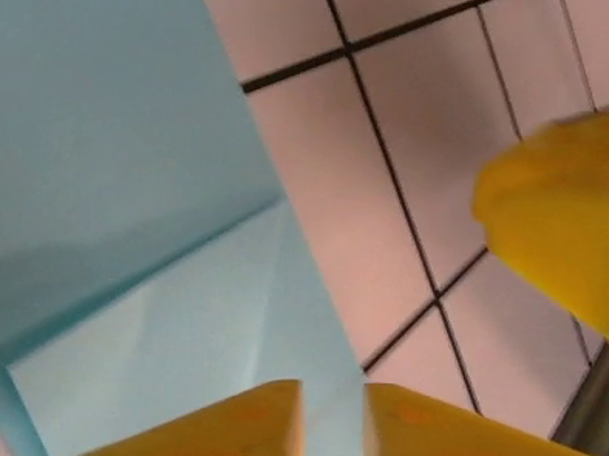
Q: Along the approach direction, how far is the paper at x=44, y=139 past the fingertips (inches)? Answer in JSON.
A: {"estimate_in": 2.4}
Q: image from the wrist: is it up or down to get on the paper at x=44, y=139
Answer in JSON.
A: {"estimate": "up"}
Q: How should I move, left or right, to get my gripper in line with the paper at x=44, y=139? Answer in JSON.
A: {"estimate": "left"}
